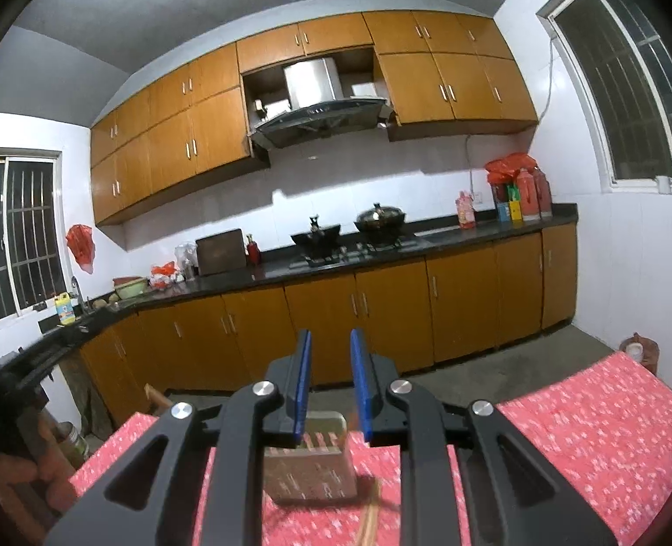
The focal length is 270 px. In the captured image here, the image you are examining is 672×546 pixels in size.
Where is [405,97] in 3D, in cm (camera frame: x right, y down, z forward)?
(43.3, -107.7, 136.5)

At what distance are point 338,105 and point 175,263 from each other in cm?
178.9

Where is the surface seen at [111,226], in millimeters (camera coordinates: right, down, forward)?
(-2109, -434, 1851)

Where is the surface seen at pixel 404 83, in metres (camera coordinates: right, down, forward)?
(0.439, -1.186, 1.343)

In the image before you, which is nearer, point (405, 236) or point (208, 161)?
point (208, 161)

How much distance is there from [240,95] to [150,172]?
850 millimetres

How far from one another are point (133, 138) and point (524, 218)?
2965 millimetres

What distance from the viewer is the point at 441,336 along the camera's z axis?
1.435m

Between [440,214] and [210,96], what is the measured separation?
1.852 meters

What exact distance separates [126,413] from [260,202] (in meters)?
1.792

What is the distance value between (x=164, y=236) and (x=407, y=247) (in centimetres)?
197.0

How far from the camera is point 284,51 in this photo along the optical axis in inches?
51.80

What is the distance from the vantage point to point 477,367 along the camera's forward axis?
1.404 meters

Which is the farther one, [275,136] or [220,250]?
[220,250]

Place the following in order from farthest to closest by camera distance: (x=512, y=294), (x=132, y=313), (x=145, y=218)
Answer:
(x=145, y=218) → (x=132, y=313) → (x=512, y=294)

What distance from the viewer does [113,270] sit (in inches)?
72.70

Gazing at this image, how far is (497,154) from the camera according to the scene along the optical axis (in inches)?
67.70

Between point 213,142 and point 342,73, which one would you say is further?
point 342,73

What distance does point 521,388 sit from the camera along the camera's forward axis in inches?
42.61

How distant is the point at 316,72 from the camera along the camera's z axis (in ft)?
4.589

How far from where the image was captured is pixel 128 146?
4.839ft

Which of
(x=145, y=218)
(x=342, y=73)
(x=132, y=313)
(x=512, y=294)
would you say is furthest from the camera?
(x=145, y=218)

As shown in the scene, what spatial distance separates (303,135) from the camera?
166.4 centimetres
